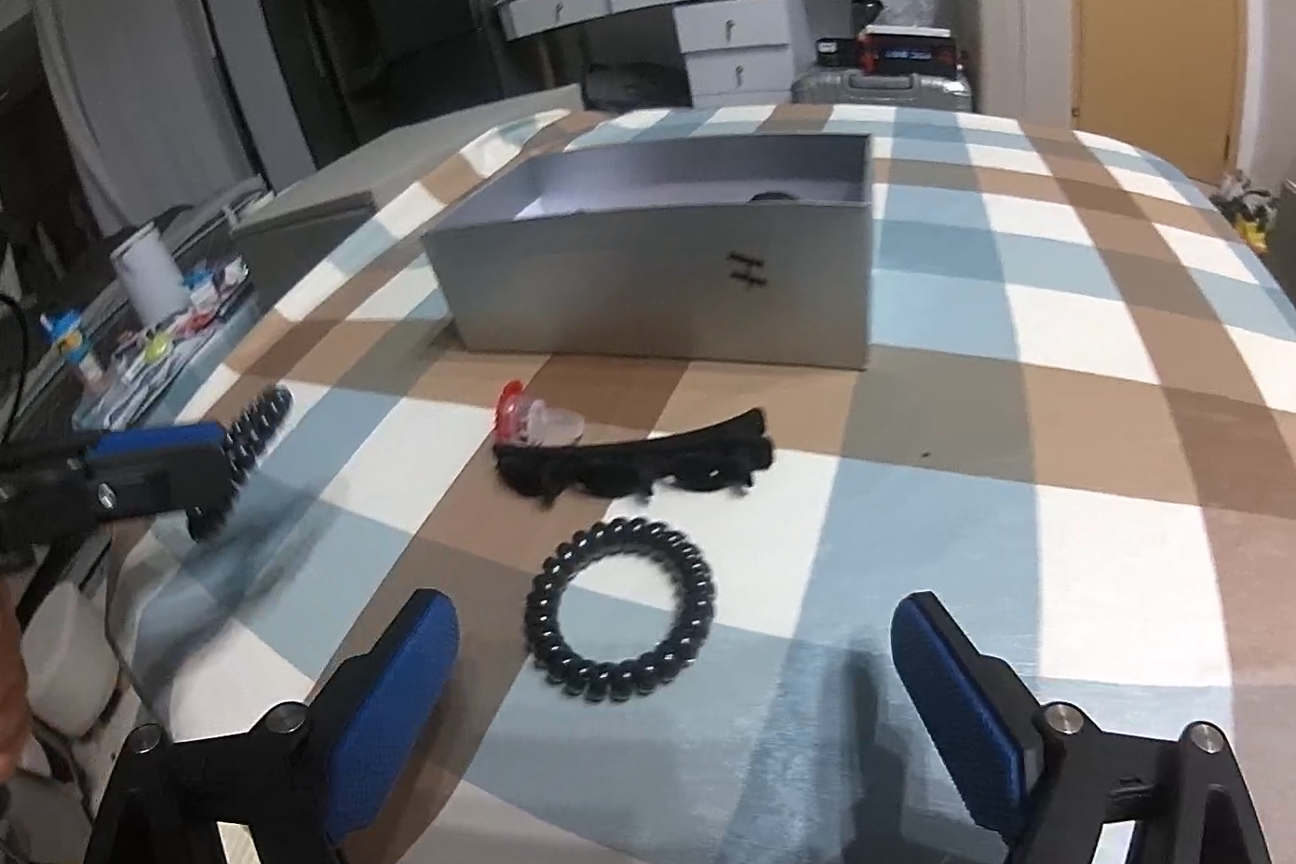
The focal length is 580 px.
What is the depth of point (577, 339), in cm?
23.3
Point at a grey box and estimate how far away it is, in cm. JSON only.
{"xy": [634, 249], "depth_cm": 19.5}
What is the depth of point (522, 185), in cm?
27.9
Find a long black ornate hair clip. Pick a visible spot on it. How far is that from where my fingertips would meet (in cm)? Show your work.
Where the fingertips would meet: pixel (683, 593), depth ≈ 12.9 cm
Long black ornate hair clip: pixel (707, 458), depth ≈ 16.9 cm
Ahead = object depth − fingertip depth = 16.9 − 12.9 = 4.0 cm
Right of the fingertips ≈ 0.7 cm
Down from the fingertips ≈ -3.0 cm
Straight-line distance = √(ahead² + right² + down²) = √(4.0² + 0.7² + (-3.0)²) = 5.0 cm
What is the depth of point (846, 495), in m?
0.16
